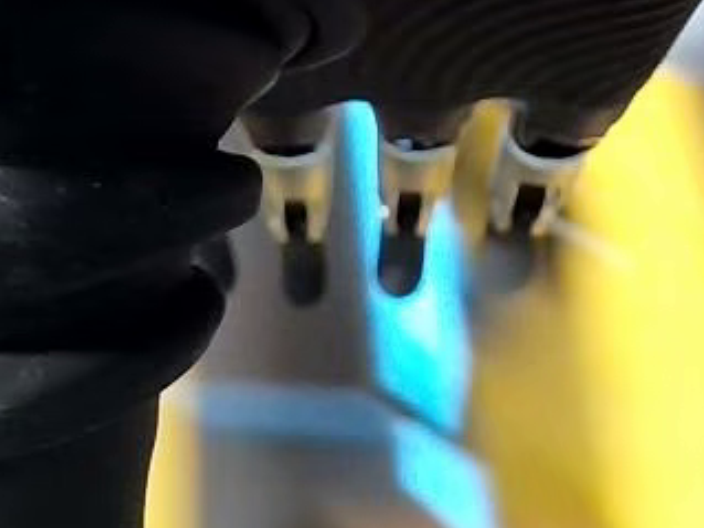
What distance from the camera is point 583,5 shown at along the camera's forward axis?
76 millimetres

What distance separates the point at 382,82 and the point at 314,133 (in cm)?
3.4

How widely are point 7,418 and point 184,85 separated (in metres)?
0.031

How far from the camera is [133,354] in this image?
59 mm

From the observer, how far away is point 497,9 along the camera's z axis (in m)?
0.076

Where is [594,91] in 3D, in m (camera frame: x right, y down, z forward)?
(0.032, -0.022, 0.095)

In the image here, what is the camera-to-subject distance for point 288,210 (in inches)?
5.71

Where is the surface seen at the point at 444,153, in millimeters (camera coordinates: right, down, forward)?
(17, -20, 131)

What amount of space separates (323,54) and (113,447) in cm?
4.5

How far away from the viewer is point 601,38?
0.271ft

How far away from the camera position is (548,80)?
90 mm

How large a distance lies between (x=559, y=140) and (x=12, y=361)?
89 mm

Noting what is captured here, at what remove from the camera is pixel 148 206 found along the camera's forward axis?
0.187ft

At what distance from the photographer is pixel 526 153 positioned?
0.120 m

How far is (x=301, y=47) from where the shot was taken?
0.068m

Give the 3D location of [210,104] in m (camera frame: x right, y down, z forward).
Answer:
(-0.013, -0.014, 0.061)
